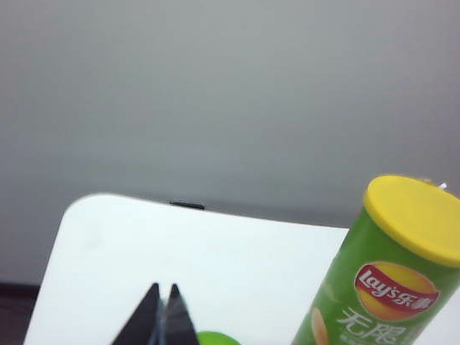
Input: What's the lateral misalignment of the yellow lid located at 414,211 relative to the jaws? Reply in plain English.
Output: Measured left/right from the fingertips, the yellow lid located at 414,211 sits 13.3 centimeters right.
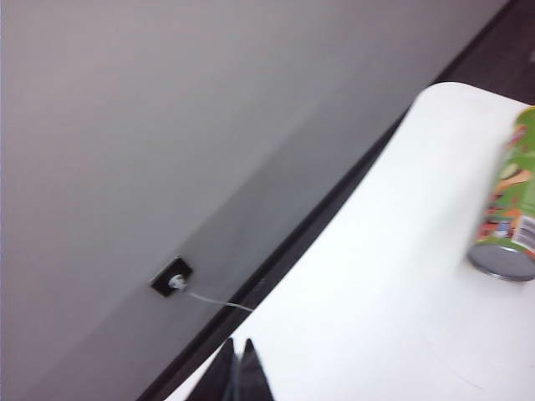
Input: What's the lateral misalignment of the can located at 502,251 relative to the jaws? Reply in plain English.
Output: Measured left/right from the fingertips, the can located at 502,251 sits 23.5 centimeters right.
